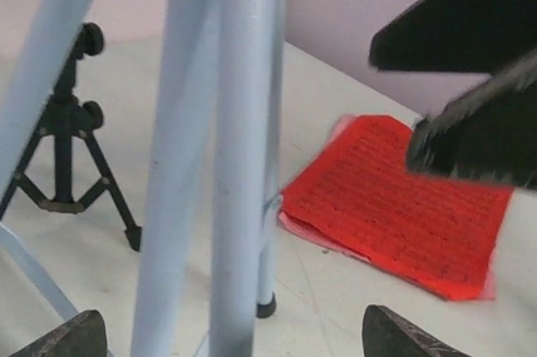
> To center the gripper on the black mount at (72,118), go left or right? Tell me briefly.
The black mount at (72,118)? left.
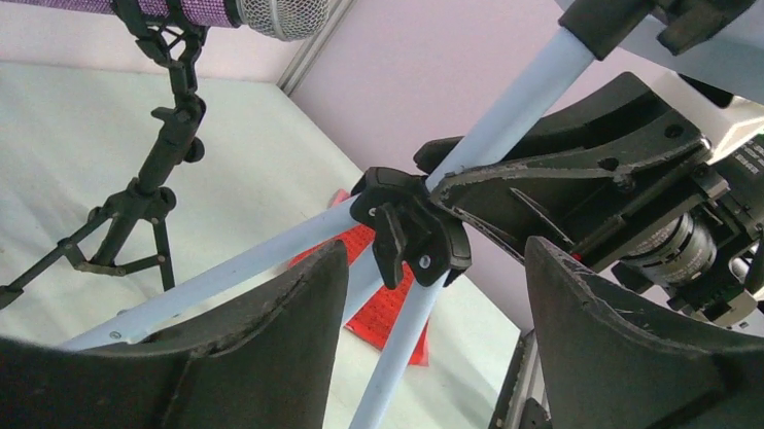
> To center the gripper on the black mic mount, go left or right? Tell me briefly.
The black mic mount? left.
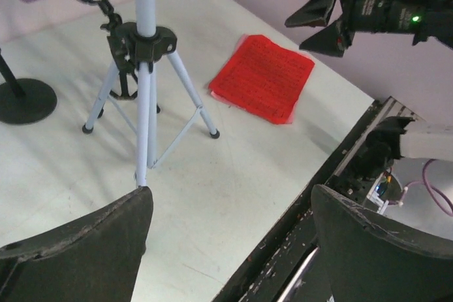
> To center the gripper on the music stand at (149,39), go left or right? Tell me briefly.
The music stand at (149,39)? left.
